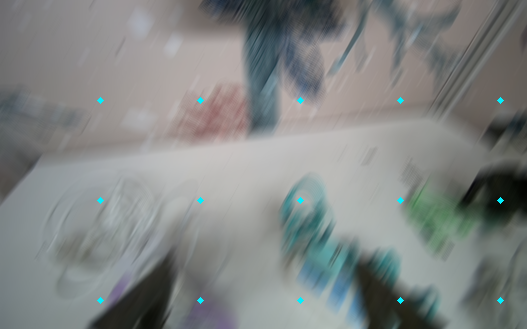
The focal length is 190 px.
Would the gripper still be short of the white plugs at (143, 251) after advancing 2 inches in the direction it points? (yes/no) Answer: Yes.
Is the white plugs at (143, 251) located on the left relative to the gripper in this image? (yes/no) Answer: Yes.
